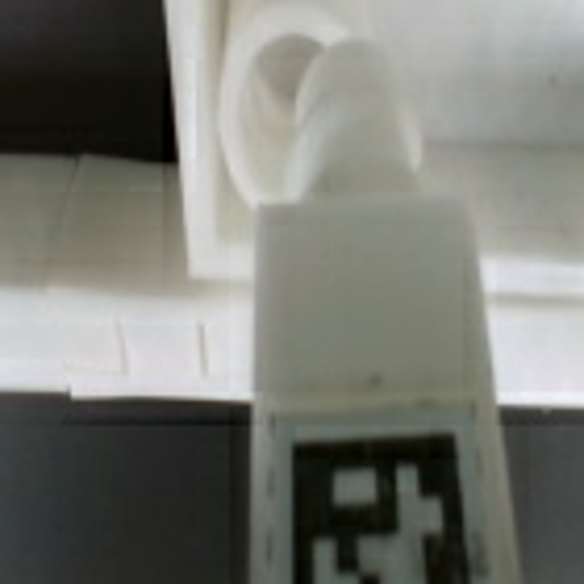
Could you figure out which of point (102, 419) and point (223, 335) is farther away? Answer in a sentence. Point (102, 419) is farther.
